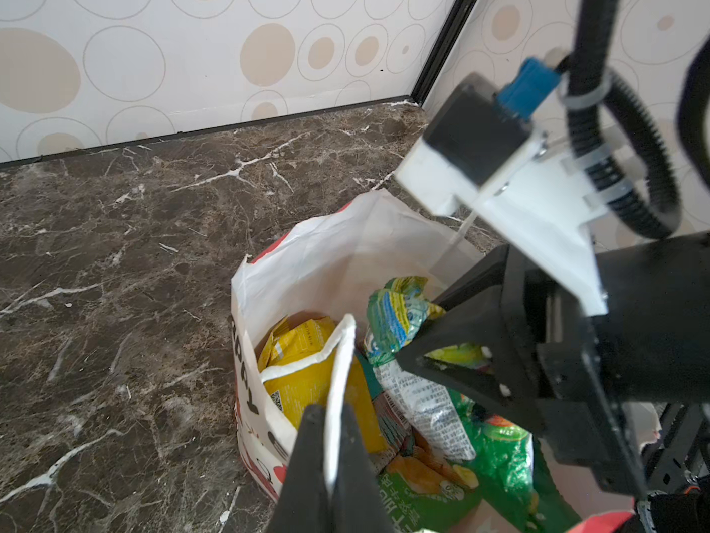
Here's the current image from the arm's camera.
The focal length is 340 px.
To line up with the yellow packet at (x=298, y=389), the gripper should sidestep left.
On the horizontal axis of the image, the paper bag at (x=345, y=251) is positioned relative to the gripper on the right.
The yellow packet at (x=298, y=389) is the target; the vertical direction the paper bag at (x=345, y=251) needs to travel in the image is down.
